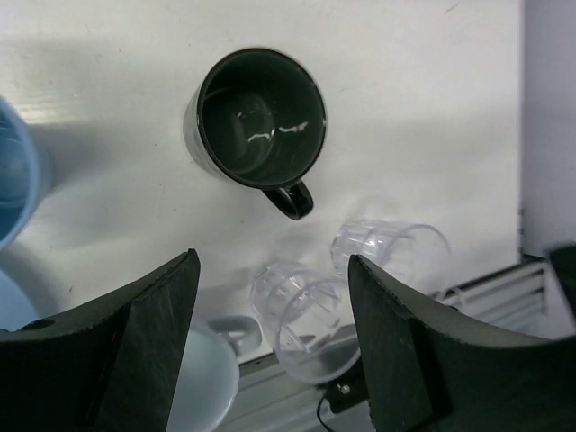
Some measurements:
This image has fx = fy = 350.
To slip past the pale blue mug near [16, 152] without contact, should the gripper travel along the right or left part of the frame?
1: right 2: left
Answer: 1
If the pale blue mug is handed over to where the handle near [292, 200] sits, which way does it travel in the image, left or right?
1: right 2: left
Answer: 1
